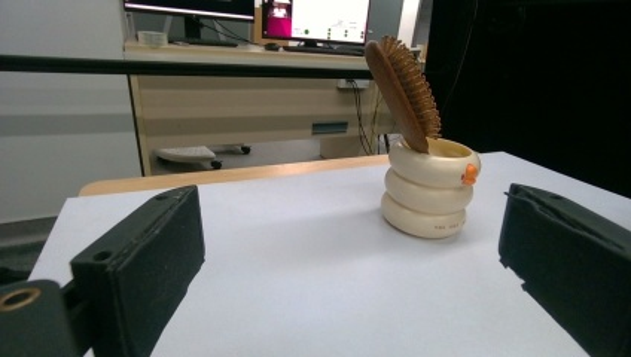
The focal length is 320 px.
1. Give the true size of the wooden hairbrush along its longest axis. Answer in a sentence.
Taking its longest dimension, the wooden hairbrush measures about 109 mm.
2. Farther one, the wooden hairbrush or the monitor at [319, 23]? Answer in a sentence.
As for the wooden hairbrush and the monitor at [319, 23], the farther away is the monitor.
